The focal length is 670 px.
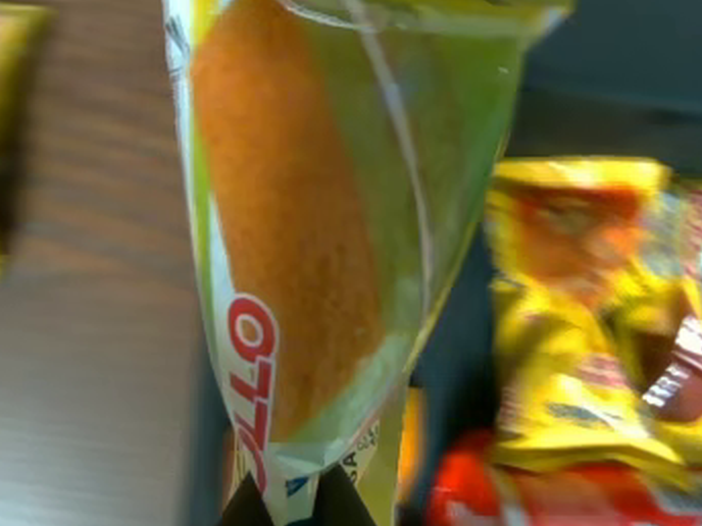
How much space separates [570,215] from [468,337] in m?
0.060

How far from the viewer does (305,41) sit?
0.077m

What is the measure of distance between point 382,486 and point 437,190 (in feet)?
0.175

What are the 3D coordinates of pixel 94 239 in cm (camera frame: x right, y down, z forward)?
(-9.1, -0.8, 22.8)

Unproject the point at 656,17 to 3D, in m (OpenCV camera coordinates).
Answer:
(0.092, -0.075, 0.209)

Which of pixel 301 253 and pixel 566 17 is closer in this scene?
pixel 301 253

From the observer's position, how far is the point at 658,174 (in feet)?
0.787

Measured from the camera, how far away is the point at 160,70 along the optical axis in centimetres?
23.7

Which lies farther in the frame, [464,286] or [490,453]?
[464,286]

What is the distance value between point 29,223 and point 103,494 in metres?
0.098

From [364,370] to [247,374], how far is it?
0.013 meters

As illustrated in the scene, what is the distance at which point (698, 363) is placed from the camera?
235 mm

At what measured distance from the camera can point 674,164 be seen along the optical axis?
0.778ft

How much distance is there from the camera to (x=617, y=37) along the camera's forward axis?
198 mm

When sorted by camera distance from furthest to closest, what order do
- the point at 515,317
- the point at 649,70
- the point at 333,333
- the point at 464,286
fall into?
the point at 464,286
the point at 515,317
the point at 649,70
the point at 333,333

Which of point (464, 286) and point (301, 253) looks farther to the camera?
point (464, 286)

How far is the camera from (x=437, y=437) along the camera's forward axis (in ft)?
0.820

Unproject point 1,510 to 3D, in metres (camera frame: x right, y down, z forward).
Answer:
(-0.119, 0.085, 0.215)

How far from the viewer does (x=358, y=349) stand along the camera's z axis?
0.076 metres

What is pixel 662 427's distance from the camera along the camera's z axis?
0.781 ft

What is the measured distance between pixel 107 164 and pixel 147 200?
0.064ft

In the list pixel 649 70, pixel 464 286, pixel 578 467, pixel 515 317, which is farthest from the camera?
pixel 464 286
